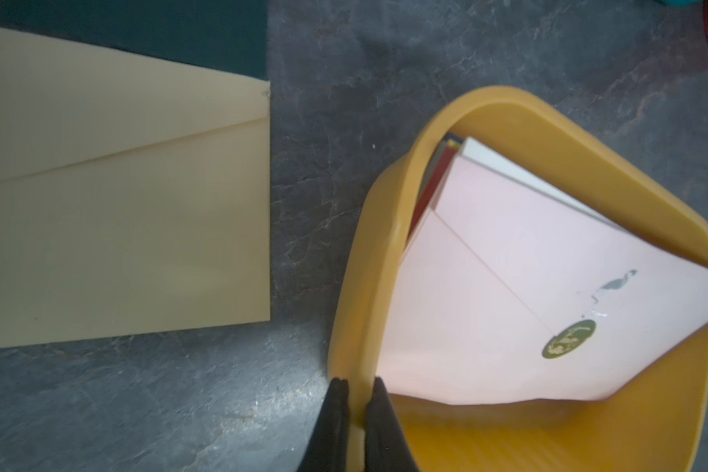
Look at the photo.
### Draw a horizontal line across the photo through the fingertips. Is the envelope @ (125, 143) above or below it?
above

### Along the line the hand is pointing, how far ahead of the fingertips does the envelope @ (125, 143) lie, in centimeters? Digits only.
5.0

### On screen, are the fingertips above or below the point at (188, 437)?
above

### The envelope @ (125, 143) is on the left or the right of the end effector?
left

